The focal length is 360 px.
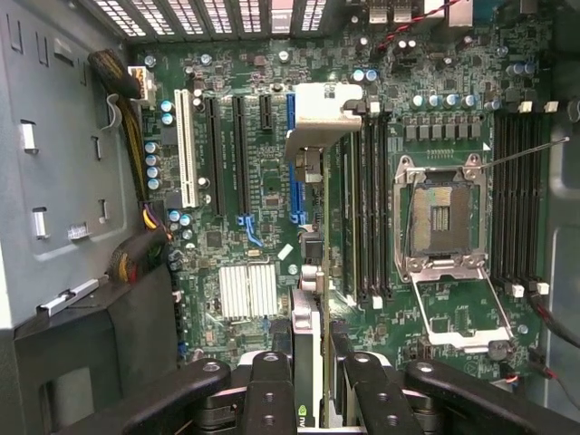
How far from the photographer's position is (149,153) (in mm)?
270

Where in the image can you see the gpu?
[311, 271]

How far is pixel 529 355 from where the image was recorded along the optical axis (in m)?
0.307

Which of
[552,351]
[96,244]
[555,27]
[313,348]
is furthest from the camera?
[552,351]

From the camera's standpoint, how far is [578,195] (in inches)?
10.46

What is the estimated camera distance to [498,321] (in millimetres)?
302

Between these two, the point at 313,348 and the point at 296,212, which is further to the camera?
the point at 296,212

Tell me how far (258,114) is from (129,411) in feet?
0.759

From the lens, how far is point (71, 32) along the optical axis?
0.192 m

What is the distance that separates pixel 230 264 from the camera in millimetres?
285

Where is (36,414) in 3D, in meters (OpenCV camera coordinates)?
(-0.103, 0.078, 0.143)

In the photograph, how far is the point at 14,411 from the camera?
13.8 cm

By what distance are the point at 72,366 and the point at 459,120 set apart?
0.298 metres

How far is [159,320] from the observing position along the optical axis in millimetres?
235

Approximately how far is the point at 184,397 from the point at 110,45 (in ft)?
0.788

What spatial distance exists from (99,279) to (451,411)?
0.623 feet

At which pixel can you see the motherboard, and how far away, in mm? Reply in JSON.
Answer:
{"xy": [254, 154], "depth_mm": 277}

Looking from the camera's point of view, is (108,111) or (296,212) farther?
(296,212)

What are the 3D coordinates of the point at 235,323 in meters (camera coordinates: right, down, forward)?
(-0.044, 0.083, 0.290)
